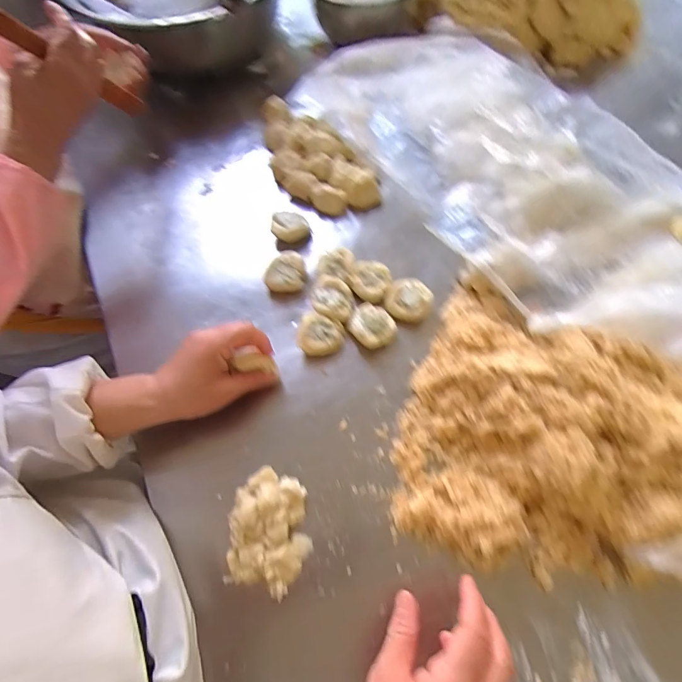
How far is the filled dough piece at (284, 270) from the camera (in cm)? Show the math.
Edges: (263, 275), (307, 275)
Actual size ≈ 5.5 cm
Size in the image = 307 - 263 = 44 px
Focal length ≈ 390 px
Distance from the camera = focal length · actual size / size in the image = 390 · 5.5 / 44 = 48.8 cm
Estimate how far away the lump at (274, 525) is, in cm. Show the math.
Edges: (273, 468), (273, 598)
Actual size ≈ 12.2 cm
Size in the image = 598 - 468 = 130 px
Distance from the camera = focal length · actual size / size in the image = 390 · 12.2 / 130 = 36.6 cm
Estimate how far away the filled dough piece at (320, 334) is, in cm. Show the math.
Edges: (296, 334), (344, 334)
Actual size ≈ 5.6 cm
Size in the image = 344 - 296 = 48 px
Distance from the camera = focal length · actual size / size in the image = 390 · 5.6 / 48 = 45.5 cm
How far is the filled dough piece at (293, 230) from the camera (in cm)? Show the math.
Edges: (270, 230), (311, 230)
Actual size ≈ 5.4 cm
Size in the image = 311 - 270 = 41 px
Distance from the camera = focal length · actual size / size in the image = 390 · 5.4 / 41 = 51.4 cm
